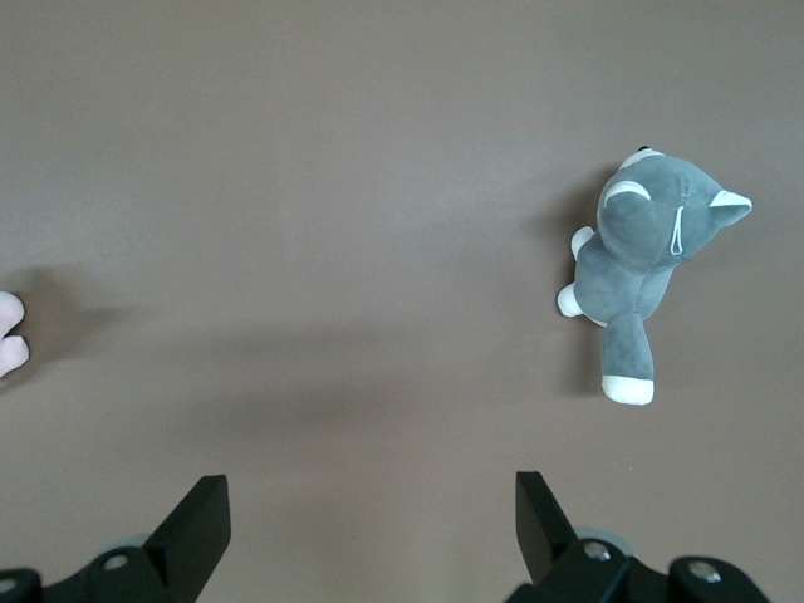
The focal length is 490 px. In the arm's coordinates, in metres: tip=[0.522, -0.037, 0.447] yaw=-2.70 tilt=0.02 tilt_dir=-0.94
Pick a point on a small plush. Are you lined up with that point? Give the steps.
Small plush: pixel (660, 207)
Where the gripper would land: (394, 317)
Error right in the image ≈ 0.256 m
Error up in the image ≈ 0.120 m
Image right, in the arm's axes = (cos(yaw), sin(yaw)) = (cos(-2.70), sin(-2.70)) = (-0.904, -0.427)
Image up, in the arm's axes = (-sin(yaw), cos(yaw)) = (0.427, -0.904)
Move = error right · image right + error up · image up = 0.256 · (-0.904, -0.427) + 0.120 · (0.427, -0.904) = (-0.180, -0.218) m
Target = tip + move = (0.522, -0.037) + (-0.180, -0.218) = (0.342, -0.255) m
Length of the move = √((-0.180)² + (-0.218)²) = 0.283 m
Lined up (within 0.02 m)? 0.283 ≥ 0.02, so no
